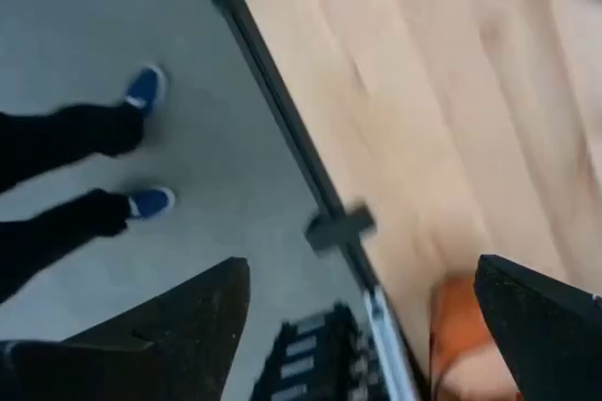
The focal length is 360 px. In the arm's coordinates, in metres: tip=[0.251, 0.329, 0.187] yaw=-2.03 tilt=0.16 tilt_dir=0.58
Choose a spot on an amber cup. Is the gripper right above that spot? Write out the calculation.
Amber cup: pixel (465, 335)
Where the gripper would land: (379, 159)
Offset right in the picture ≈ 0.063 m
Offset up in the picture ≈ -0.107 m
Picture right, in the arm's axes = (cos(yaw), sin(yaw)) = (cos(-2.03), sin(-2.03)) = (-0.443, -0.896)
Picture up, in the arm's axes = (-sin(yaw), cos(yaw)) = (0.896, -0.443)
Move = offset right * picture right + offset up * picture up = 0.063 * (-0.443, -0.896) + (-0.107) * (0.896, -0.443) = (-0.124, -0.009) m
Goal = tip + move = (0.251, 0.329) + (-0.124, -0.009) = (0.127, 0.320) m
Length of the move = sqrt((-0.124)^2 + (-0.009)^2) = 0.124 m
Lined up (within 0.02 m)? 0.124 >= 0.02, so no
